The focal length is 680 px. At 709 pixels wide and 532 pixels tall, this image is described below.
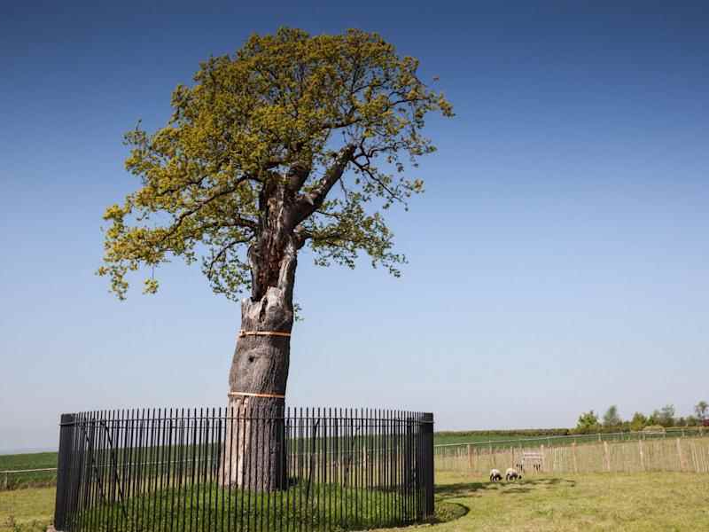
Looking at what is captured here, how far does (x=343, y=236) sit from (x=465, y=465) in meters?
20.2

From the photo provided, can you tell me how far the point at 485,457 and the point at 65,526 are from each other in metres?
25.5

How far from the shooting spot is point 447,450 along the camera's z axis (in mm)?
39747

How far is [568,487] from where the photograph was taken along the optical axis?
77.0 ft

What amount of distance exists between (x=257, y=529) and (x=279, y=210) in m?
8.55

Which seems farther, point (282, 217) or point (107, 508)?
point (282, 217)

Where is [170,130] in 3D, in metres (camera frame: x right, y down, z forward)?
(-4.89, -3.60, 18.39)

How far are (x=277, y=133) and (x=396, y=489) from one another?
9315 mm

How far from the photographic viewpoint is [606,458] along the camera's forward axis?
3129 cm

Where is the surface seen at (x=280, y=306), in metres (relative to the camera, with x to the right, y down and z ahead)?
(-1.85, 1.01, 17.23)

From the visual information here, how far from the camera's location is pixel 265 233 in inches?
732

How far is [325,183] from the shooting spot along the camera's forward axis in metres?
19.6

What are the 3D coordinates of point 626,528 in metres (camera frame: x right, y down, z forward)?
(5.36, 5.19, 13.27)

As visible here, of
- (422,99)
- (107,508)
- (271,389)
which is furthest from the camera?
(422,99)

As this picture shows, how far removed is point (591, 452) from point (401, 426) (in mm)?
20186

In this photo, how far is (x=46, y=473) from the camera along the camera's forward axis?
39673 mm

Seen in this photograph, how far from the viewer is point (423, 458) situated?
15.9 meters

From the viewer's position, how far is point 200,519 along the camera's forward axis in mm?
13150

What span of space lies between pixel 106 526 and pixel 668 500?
14.6 m

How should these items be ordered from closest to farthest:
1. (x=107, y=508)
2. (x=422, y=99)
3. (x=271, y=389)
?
1. (x=107, y=508)
2. (x=271, y=389)
3. (x=422, y=99)

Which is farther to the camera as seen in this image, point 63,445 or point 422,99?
point 422,99

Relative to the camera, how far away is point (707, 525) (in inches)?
527

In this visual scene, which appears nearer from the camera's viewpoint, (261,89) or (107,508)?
(107,508)
